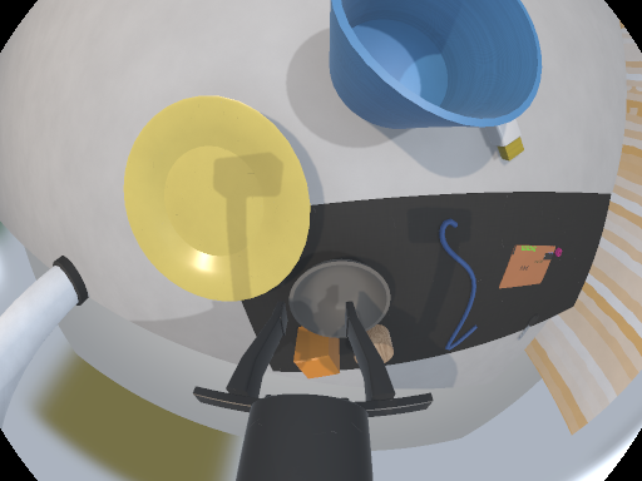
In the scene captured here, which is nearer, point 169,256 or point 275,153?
point 275,153

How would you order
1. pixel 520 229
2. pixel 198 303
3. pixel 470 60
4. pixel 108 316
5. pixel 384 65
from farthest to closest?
pixel 108 316 > pixel 198 303 > pixel 520 229 > pixel 384 65 > pixel 470 60

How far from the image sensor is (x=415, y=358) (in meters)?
0.250

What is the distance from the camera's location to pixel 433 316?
0.217 m

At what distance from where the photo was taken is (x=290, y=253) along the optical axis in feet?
0.546

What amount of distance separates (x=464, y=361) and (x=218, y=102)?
409 millimetres

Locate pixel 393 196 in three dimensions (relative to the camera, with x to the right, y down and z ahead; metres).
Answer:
(0.054, -0.033, 0.166)

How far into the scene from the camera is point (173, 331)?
247 mm

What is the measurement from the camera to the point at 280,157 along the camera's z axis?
13.9 cm

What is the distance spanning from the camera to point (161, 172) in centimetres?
15.2

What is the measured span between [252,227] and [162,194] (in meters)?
0.088

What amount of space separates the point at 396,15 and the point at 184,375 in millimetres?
2910

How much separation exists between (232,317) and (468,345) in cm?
29.6

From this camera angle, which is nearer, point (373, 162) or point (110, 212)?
point (373, 162)

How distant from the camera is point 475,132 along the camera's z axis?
0.457 ft

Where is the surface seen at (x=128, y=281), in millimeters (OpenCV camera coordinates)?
(-240, 51, 215)

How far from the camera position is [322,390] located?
1.850 metres
